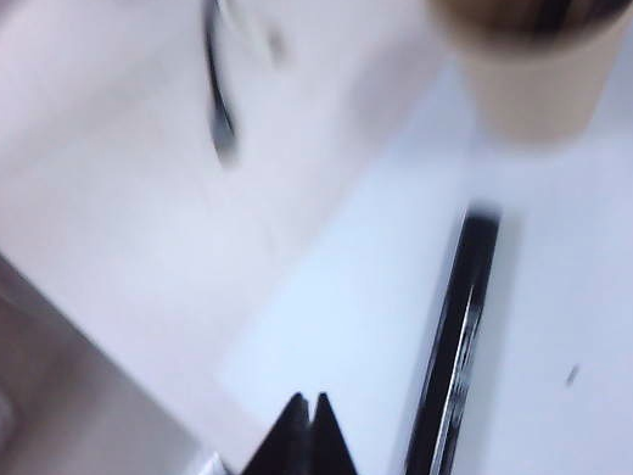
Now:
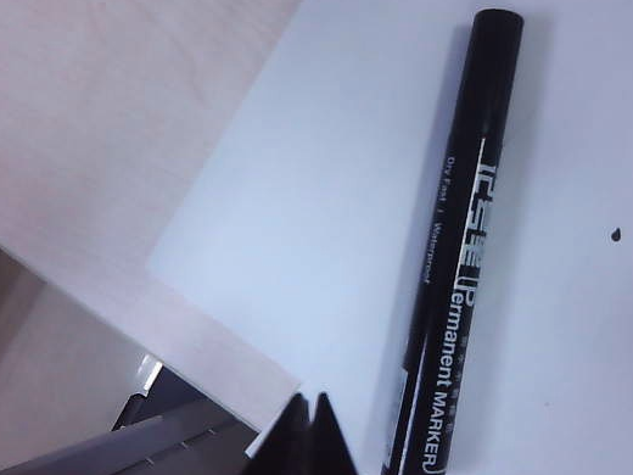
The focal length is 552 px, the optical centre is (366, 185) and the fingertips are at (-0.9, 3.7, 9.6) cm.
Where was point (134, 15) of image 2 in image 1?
[236, 204]
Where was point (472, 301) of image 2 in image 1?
[458, 423]
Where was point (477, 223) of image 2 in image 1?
[464, 358]
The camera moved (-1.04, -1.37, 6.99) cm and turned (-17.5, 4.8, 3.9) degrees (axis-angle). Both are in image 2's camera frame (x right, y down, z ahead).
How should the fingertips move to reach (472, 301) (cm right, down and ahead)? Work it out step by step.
Same point in image 1: (458, 423)
Lens distortion: small
With the camera's turn undone = (458, 423) rotated by (17.5, -4.8, -3.9) degrees = (415, 235)
Shift in y = 235 - 301 = -66 px
Pixels from centre = 235 - 185 = 50 px
Depth = (focal length * move down - pixels from centre * move ahead) / shift = (552 * (-1.37) - 50 * 6.99) / (-66) = (-756.24 - 349.5) / (-66) = -1105.74 / (-66) = 16.8 cm
Right of the camera = (x - centre x) * depth / focal length = (472 - 366) * 16.8 / 552 = 3.2 cm
Down from the camera = (y - centre y) * depth / focal length = (301 - 185) * 16.8 / 552 = 3.5 cm
From the fingertips = (right, down, depth) - fingertips = (3.2, 3.5, 16.8) - (-0.9, 3.7, 9.6) = (4.1, -0.2, 7.2) cm
Between the fingers? no
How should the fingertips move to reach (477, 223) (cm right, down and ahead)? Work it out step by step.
Same point in image 1: (464, 358)
Lens distortion: small
With the camera's turn undone = (464, 358) rotated by (17.5, -4.8, -3.9) degrees = (419, 178)
Shift in x = 419 - 477 = -58 px
Pixels from centre = 419 - 366 = 53 px
Depth = (focal length * move right - pixels from centre * move ahead) / shift = (552 * (-1.04) - 53 * 6.99) / (-58) = (-574.08 - 370.47) / (-58) = -944.55 / (-58) = 16.3 cm
Right of the camera = (x - centre x) * depth / focal length = (477 - 366) * 16.3 / 552 = 3.3 cm
Down from the camera = (y - centre y) * depth / focal length = (223 - 185) * 16.3 / 552 = 1.1 cm
From the fingertips = (right, down, depth) - fingertips = (3.3, 1.1, 16.3) - (-0.9, 3.7, 9.6) = (4.2, -2.6, 6.7) cm
Between the fingers? no
